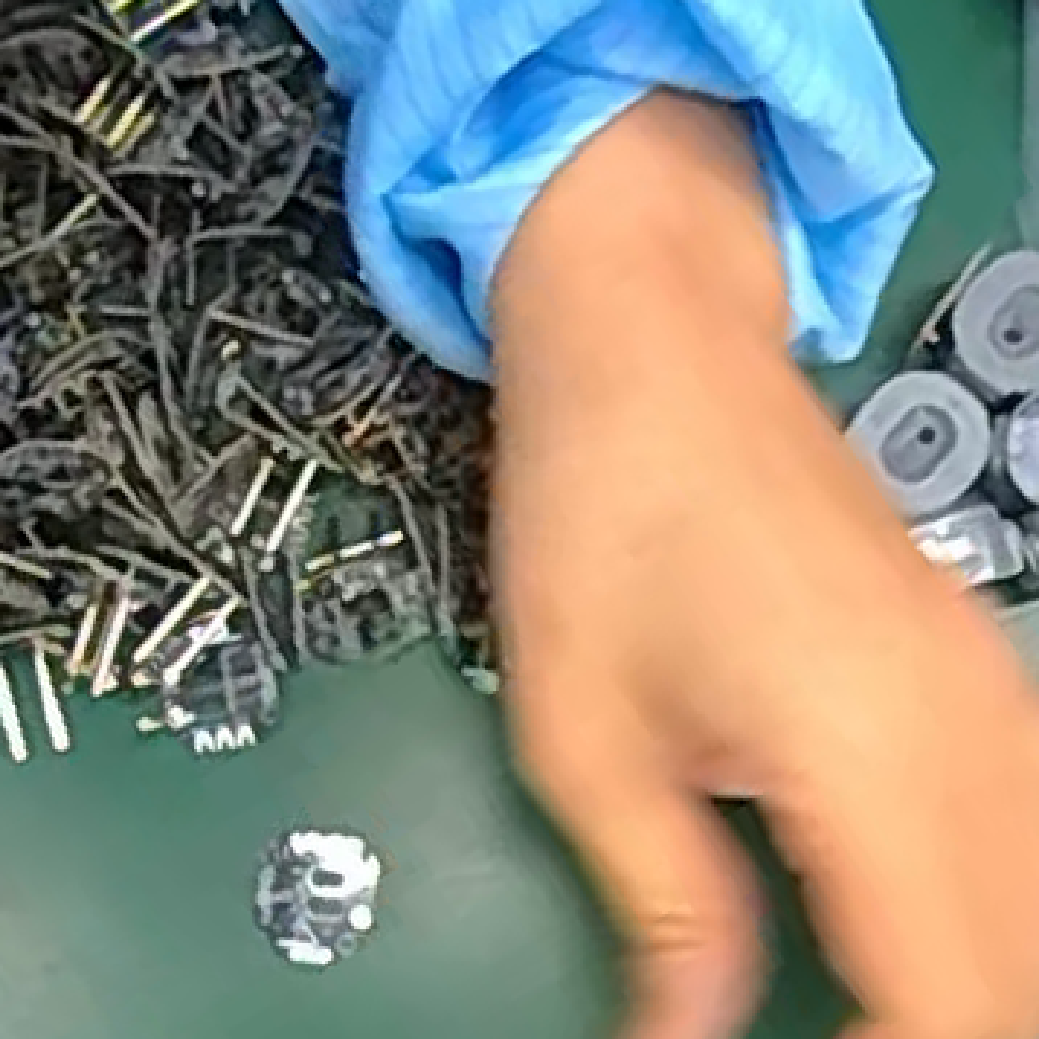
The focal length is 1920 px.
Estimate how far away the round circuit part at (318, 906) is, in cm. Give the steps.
Edges: (320, 827), (320, 968)
Physical size ≈ 2.7 cm
Apparent size = 968 − 827 = 141 px
Depth = focal length × physical size ÷ apparent size = 1920 × 2.7 ÷ 141 = 36.8 cm
